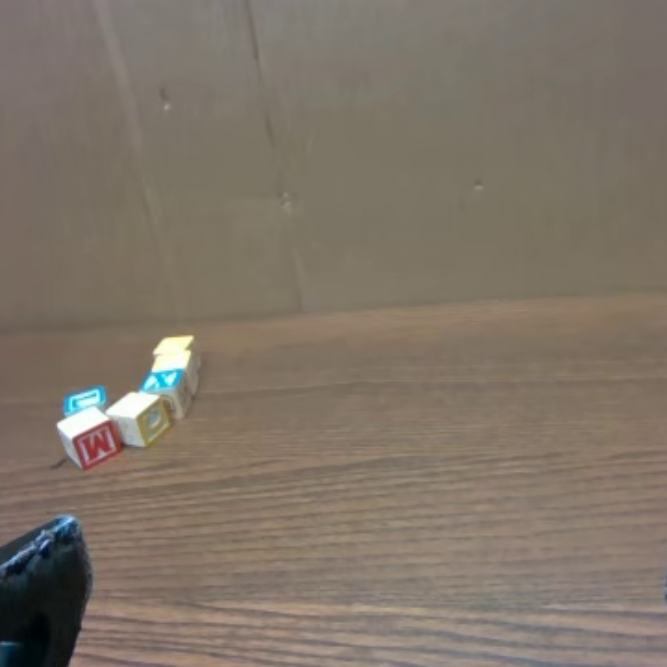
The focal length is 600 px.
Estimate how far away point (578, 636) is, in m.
0.28
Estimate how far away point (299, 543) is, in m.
0.35
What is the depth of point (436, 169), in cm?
57.2
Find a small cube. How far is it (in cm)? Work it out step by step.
Pixel: (89, 434)
Edge pixels: (79, 411), (101, 460)
Size in pixels = sqrt((101 - 79)**2 + (460 - 411)**2) = 54 px
Actual size ~ 4.1 cm
Depth = focal length * actual size / size in pixels = 600 * 4.1 / 54 = 45.6 cm
